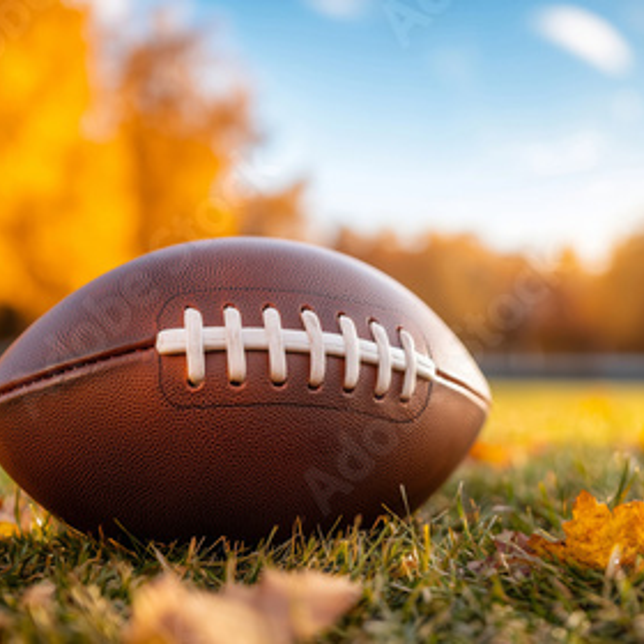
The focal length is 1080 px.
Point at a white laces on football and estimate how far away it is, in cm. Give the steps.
Pixel: (297, 346)
Opposite edges: (159, 336), (435, 366)
Size in pixels = sqrt((435 - 159)^2 + (366 - 336)^2) = 278 px
Real size ≈ 14.4 cm
Distance from the camera = focal length * real size / size in pixels = 1080 * 14.4 / 278 = 55.9 cm
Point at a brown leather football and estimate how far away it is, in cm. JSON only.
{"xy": [235, 396], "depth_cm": 55.3}
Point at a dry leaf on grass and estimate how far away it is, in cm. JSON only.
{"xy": [608, 534], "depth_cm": 52.5}
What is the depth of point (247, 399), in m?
0.554
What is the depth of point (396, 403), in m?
0.592
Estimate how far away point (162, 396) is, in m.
0.550
